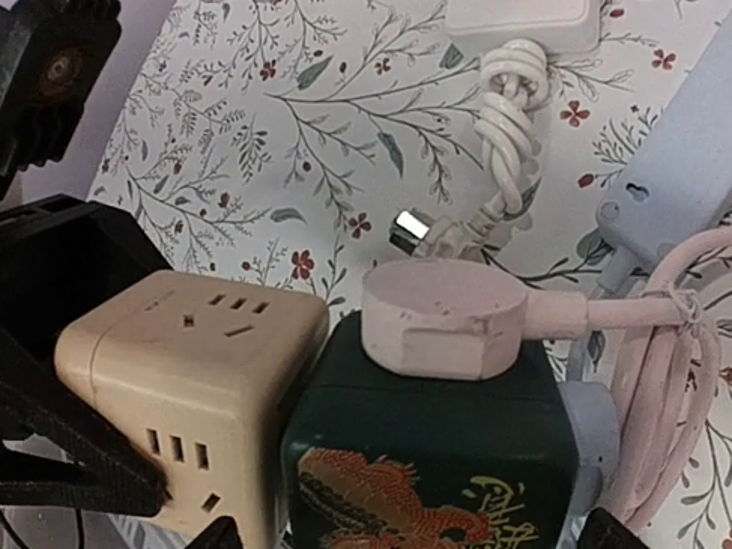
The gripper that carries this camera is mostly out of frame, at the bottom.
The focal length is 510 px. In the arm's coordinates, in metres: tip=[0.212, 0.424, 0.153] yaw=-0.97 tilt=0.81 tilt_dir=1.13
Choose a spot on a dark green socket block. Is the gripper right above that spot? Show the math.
Dark green socket block: at (429, 485)
Going straight down, the gripper lands at: (409, 543)
Error right in the image: about 0.008 m
Error up in the image: about 0.014 m
Image right, in the arm's axes = (cos(yaw), sin(yaw)) = (cos(-0.97), sin(-0.97)) = (0.565, -0.825)
Image up, in the arm's axes = (-sin(yaw), cos(yaw)) = (0.825, 0.565)
Move = error right * image right + error up * image up = 0.008 * (0.565, -0.825) + 0.014 * (0.825, 0.565) = (0.016, 0.001) m
Goal = tip + move = (0.212, 0.424) + (0.016, 0.001) = (0.228, 0.425) m
Distance to move = sqrt(0.016^2 + 0.001^2) = 0.016 m
Lined up (within 0.02 m)? 0.016 < 0.02, so yes
